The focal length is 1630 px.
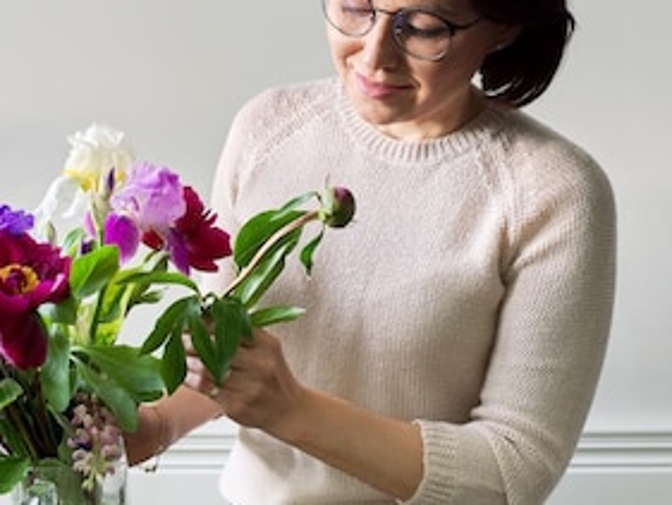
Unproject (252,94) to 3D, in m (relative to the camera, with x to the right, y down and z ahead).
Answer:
(-0.12, -0.22, 2.31)

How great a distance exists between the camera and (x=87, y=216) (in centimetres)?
130

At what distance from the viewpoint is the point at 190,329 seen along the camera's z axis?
1302mm

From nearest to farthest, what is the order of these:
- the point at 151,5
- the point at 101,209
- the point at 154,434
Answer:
the point at 101,209 < the point at 154,434 < the point at 151,5

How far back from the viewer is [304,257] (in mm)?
1304

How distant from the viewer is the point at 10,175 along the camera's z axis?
7.61ft

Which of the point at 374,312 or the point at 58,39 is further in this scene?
the point at 58,39

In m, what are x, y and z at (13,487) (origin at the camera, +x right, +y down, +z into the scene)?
(-0.25, 0.18, 1.23)

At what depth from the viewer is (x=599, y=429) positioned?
230cm

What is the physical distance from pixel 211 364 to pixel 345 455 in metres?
0.32

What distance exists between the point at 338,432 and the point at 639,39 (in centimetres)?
94

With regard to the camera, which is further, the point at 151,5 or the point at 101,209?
the point at 151,5

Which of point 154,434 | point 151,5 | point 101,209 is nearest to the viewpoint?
point 101,209

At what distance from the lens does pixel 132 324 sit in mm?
2338

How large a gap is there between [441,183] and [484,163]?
0.17ft

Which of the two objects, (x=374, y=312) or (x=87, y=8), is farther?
(x=87, y=8)

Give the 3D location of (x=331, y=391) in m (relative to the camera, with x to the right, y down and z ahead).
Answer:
(-0.01, 0.15, 1.80)

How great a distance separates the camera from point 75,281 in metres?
1.21

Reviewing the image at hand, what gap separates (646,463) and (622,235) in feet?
1.05

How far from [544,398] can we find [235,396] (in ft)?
1.28

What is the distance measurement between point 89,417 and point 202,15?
1.15 meters

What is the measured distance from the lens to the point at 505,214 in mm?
1776

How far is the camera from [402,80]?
1.71m
